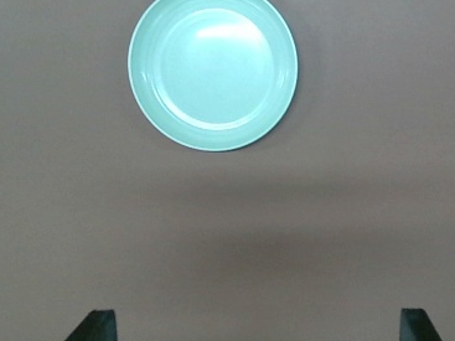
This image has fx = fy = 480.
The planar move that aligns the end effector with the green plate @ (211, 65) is 85 mm left and 113 mm up.
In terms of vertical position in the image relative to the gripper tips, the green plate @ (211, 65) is further up.
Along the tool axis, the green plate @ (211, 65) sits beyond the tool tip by 424 mm.
